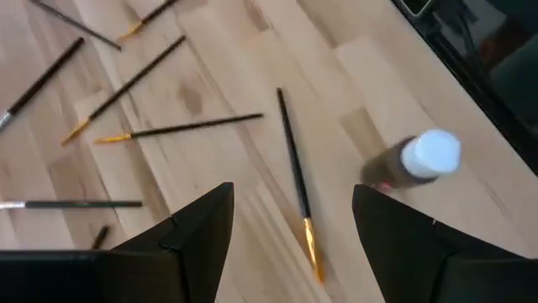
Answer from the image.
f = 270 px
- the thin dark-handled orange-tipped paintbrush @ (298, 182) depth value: 249mm
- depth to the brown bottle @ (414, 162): 165mm
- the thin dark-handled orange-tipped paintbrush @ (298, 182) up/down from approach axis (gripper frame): Down by 54mm
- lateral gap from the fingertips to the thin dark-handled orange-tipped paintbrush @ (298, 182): Right by 15mm
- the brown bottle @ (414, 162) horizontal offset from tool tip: Right by 77mm
